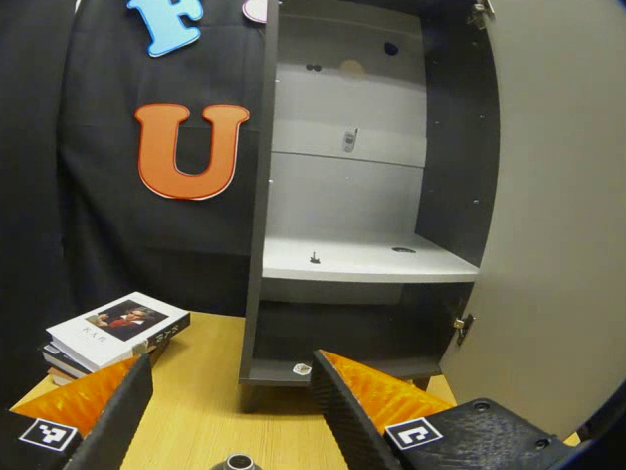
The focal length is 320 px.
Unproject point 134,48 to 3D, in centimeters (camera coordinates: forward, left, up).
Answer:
(63.6, 45.8, 59.6)

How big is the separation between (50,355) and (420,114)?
2.984 feet

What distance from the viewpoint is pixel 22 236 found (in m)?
0.562

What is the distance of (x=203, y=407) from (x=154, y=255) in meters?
0.488

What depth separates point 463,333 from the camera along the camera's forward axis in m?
0.440

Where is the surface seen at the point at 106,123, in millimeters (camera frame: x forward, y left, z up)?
(661, 527, 337)

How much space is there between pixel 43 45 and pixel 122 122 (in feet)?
1.219

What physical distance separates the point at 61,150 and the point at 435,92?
953mm

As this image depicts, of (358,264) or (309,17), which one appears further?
(309,17)

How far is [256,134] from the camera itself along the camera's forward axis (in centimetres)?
76.1

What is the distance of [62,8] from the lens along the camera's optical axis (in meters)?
0.453

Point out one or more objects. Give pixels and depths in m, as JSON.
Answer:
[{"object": "tabletop", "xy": [202, 416], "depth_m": 0.434}, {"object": "open cabinet", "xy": [361, 157], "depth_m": 0.624}]

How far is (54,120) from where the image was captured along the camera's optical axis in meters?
0.584

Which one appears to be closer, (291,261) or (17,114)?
(291,261)

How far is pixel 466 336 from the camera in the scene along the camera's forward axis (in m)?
0.432

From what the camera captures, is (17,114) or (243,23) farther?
(243,23)

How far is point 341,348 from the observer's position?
52.2cm

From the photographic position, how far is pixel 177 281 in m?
0.798
